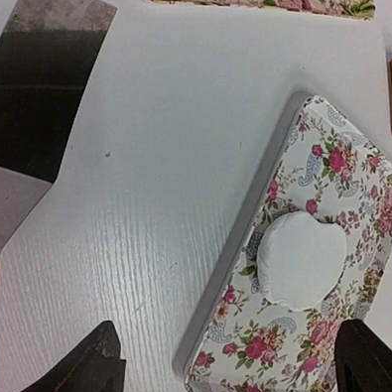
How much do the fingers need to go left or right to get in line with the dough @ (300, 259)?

Probably 6.1 cm to the right.

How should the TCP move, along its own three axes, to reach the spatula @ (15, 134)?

Looks like 14.3 cm to the left, 2.6 cm up and 11.6 cm forward.

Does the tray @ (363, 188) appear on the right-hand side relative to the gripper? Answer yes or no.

Yes

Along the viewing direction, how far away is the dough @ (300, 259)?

The camera is 30.0 cm from the dough @ (300, 259).

